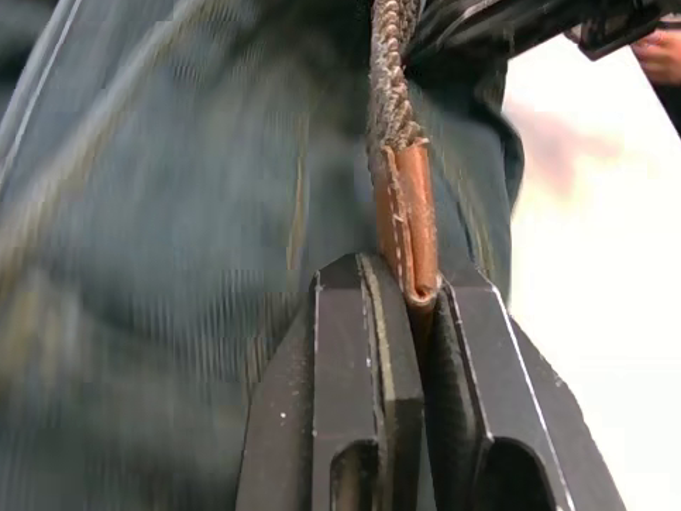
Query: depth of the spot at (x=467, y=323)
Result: 6.8cm
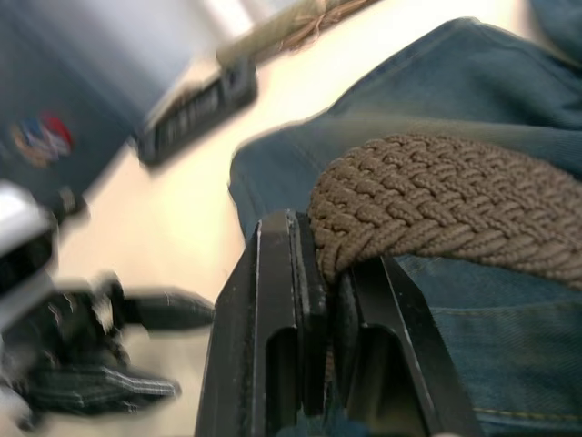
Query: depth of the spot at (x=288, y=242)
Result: 7.2cm
